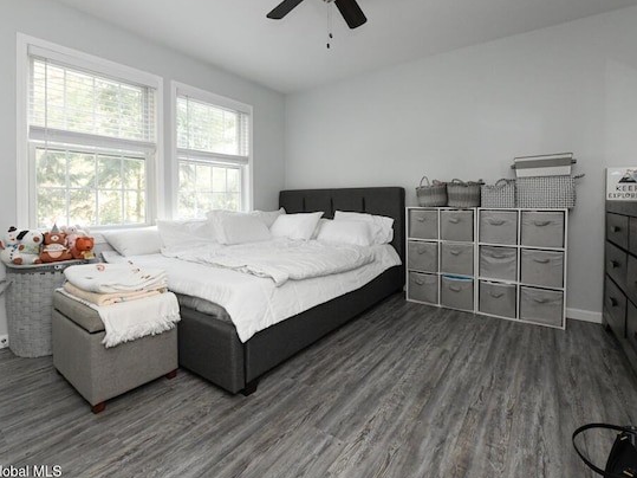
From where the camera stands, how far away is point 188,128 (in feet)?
12.1

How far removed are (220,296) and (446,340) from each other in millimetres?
1728

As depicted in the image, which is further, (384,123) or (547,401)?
(384,123)

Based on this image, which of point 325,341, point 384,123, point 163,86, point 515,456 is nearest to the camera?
point 515,456

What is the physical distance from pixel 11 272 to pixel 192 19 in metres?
2.37

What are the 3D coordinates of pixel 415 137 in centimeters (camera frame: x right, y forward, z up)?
(107, 382, 111)

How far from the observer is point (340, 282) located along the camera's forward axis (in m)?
2.68

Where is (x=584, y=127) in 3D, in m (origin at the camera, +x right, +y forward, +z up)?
(2.25, 2.94, 0.94)

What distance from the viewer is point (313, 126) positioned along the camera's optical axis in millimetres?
4622

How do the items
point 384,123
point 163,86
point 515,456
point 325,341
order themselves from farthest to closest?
point 384,123
point 163,86
point 325,341
point 515,456

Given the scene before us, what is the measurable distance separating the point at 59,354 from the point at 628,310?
336 cm

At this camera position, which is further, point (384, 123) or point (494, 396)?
point (384, 123)

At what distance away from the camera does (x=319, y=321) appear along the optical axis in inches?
96.2

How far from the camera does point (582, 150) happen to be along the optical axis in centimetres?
295

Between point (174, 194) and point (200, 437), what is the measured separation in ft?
8.39

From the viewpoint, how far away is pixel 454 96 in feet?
11.7

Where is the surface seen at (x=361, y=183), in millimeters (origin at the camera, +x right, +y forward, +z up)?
(520, 4255, 675)

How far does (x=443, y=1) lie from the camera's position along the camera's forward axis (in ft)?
8.75

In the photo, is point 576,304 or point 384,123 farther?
point 384,123

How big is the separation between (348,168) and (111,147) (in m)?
2.56

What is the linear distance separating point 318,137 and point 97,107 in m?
2.51

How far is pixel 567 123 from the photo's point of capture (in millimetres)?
3005

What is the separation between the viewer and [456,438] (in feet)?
5.02
